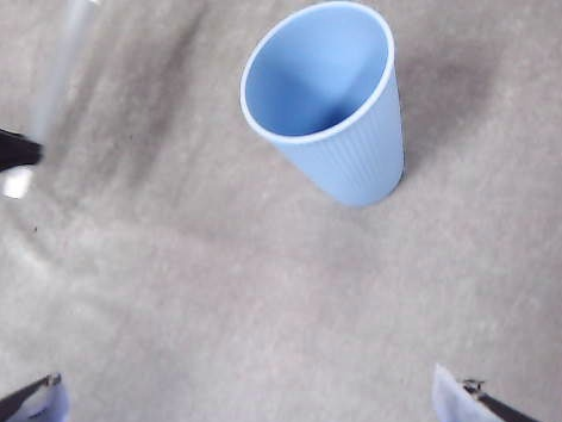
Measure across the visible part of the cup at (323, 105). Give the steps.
Physical span ≈ 8.2 cm
Edges: (243, 113), (398, 98)
Span in the image = √((398 - 243)² + (113 - 98)²) = 156 px
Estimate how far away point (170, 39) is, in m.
0.490
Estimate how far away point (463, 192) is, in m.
0.340
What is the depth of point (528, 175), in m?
0.327
